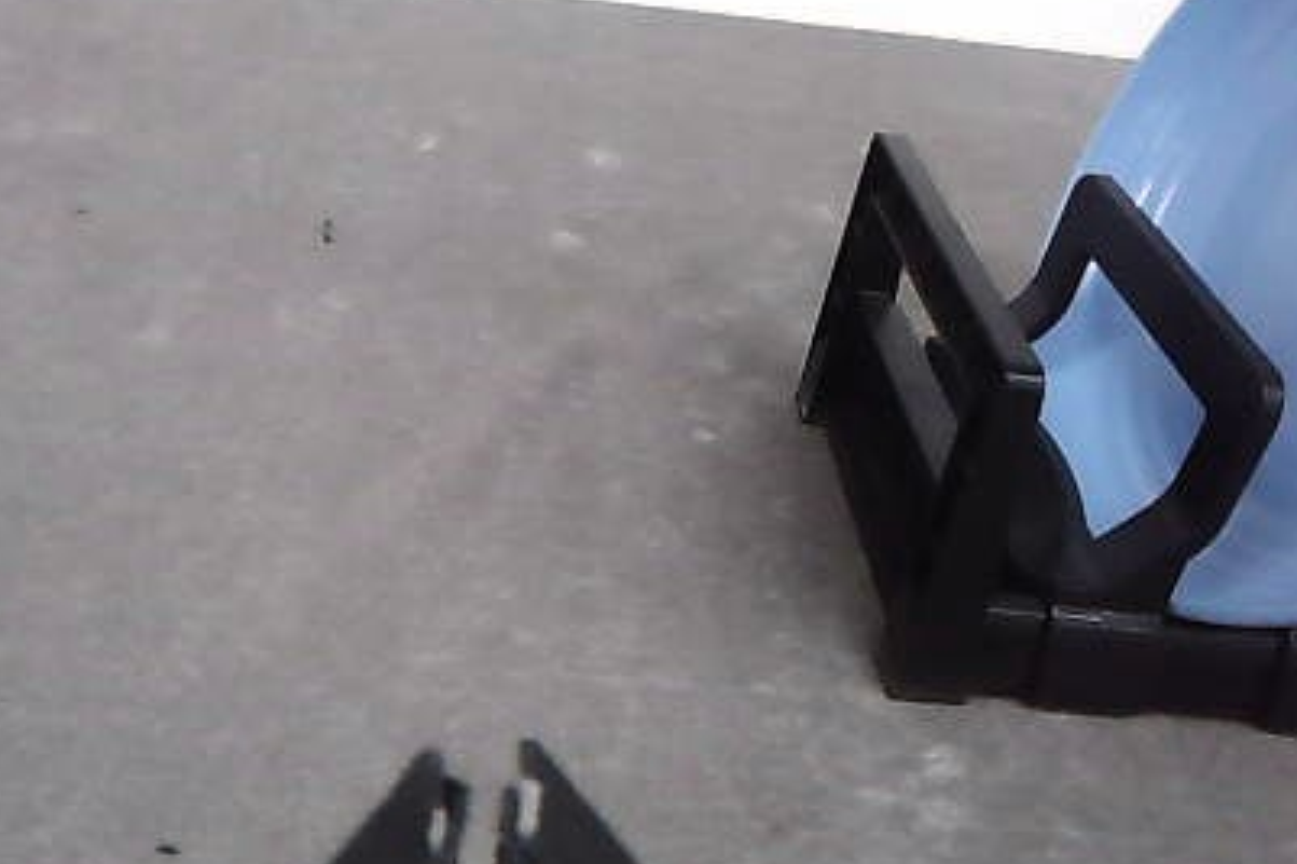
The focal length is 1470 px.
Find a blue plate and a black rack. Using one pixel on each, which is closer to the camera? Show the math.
Blue plate: pixel (1292, 127), depth ≈ 36.5 cm
Black rack: pixel (1010, 603), depth ≈ 30.8 cm
Compare the depths: 30.8 < 36.5
Closer: black rack
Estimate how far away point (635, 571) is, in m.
0.34
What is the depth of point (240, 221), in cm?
46.5
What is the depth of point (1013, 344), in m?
0.28
